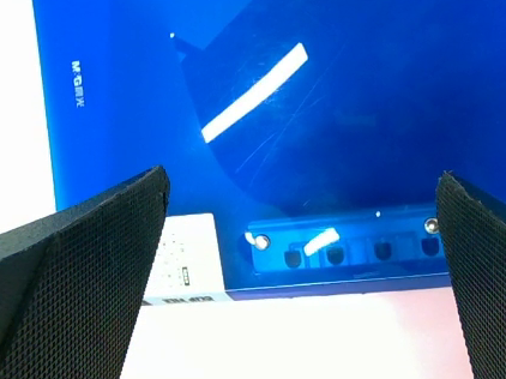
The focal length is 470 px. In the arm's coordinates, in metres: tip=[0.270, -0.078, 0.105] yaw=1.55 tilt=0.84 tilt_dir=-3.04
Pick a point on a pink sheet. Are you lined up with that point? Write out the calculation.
Pink sheet: pixel (429, 341)
Spot straight below the gripper: (331, 148)
Gap right in the image ≈ 0.052 m
Gap up in the image ≈ -0.103 m
Image right, in the arm's axes = (cos(yaw), sin(yaw)) = (cos(1.55), sin(1.55)) = (0.021, 1.000)
Image up, in the arm's axes = (-sin(yaw), cos(yaw)) = (-1.000, 0.021)
Move = gap right × image right + gap up × image up = 0.052 × (0.021, 1.000) + (-0.103) × (-1.000, 0.021) = (0.104, 0.050) m
Goal = tip + move = (0.270, -0.078) + (0.104, 0.050) = (0.374, -0.028) m
Distance to move = √(0.104² + 0.050²) = 0.115 m
Lined up (within 0.02 m)? 0.115 ≥ 0.02, so no
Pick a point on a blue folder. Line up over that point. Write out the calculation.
Blue folder: pixel (415, 11)
Spot straight below the gripper: (331, 148)
Gap right in the image ≈ 0.041 m
Gap up in the image ≈ 0.068 m
Image right, in the arm's axes = (cos(yaw), sin(yaw)) = (cos(1.55), sin(1.55)) = (0.021, 1.000)
Image up, in the arm's axes = (-sin(yaw), cos(yaw)) = (-1.000, 0.021)
Move = gap right × image right + gap up × image up = 0.041 × (0.021, 1.000) + 0.068 × (-1.000, 0.021) = (-0.067, 0.042) m
Goal = tip + move = (0.270, -0.078) + (-0.067, 0.042) = (0.203, -0.036) m
Distance to move = √((-0.067)² + 0.042²) = 0.079 m
Already lined up (within 0.02 m)? 0.079 ≥ 0.02, so no
